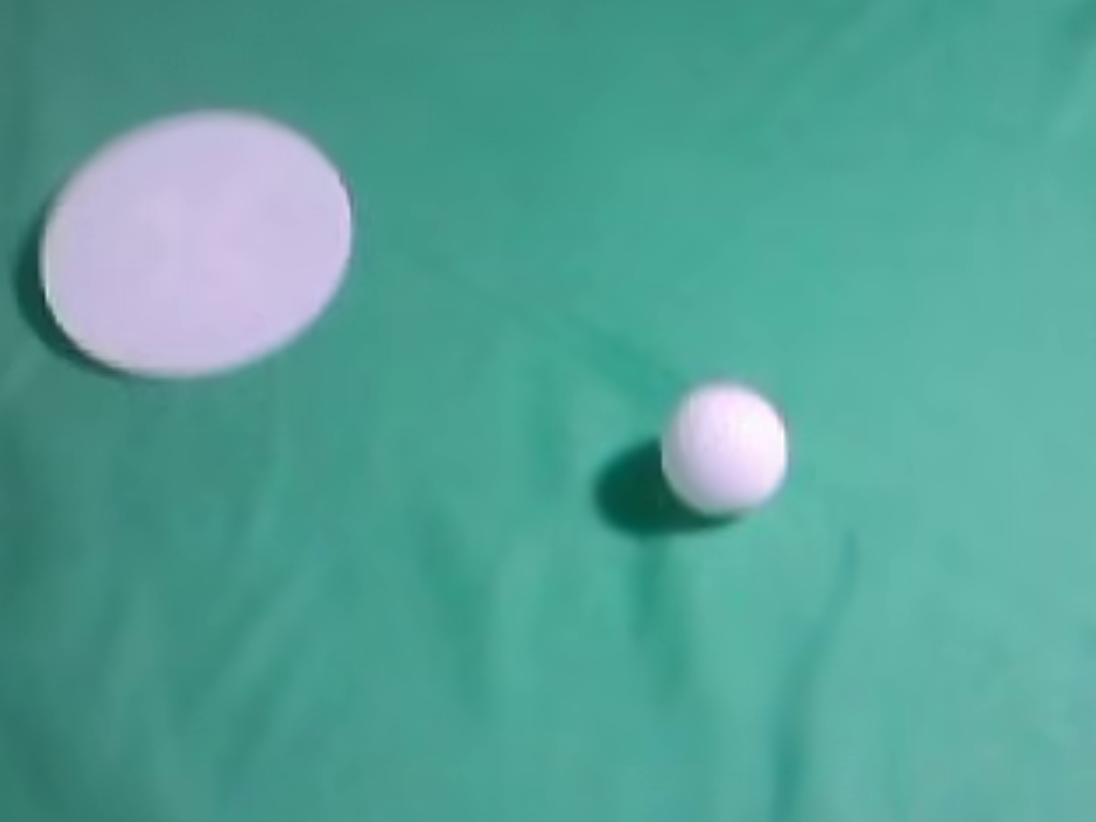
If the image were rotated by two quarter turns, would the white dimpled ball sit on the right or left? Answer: left
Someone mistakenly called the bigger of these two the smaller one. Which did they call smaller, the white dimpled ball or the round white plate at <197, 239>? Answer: the round white plate
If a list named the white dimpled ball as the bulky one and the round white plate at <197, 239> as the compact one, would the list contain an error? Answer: yes
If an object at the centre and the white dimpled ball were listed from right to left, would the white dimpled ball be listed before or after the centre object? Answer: before
